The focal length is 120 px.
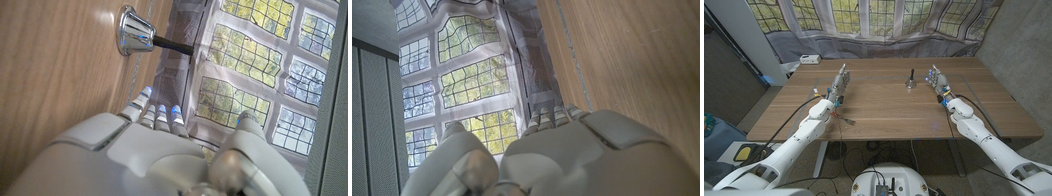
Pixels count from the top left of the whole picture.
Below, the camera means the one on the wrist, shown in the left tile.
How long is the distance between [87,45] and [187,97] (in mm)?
429

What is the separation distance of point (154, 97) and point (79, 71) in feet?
1.397

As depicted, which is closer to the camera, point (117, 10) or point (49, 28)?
point (49, 28)

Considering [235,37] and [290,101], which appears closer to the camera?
[235,37]

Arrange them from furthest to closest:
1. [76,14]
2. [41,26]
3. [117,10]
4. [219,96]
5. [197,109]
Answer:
[197,109] → [219,96] → [117,10] → [76,14] → [41,26]

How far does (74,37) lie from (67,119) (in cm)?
8.2

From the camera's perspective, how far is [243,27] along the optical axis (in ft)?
1.744

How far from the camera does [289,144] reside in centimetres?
56.8

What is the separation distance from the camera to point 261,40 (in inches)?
21.66

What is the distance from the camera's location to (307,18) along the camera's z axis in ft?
1.909

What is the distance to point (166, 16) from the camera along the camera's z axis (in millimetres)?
499

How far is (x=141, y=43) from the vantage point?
20.8cm

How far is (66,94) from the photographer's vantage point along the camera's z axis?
127 millimetres

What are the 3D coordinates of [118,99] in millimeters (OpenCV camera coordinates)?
(-118, -5, 246)

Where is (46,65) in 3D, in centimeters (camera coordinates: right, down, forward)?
(-11.0, -2.9, 10.3)

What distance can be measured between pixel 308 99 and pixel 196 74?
57.2cm

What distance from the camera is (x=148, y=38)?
207 millimetres
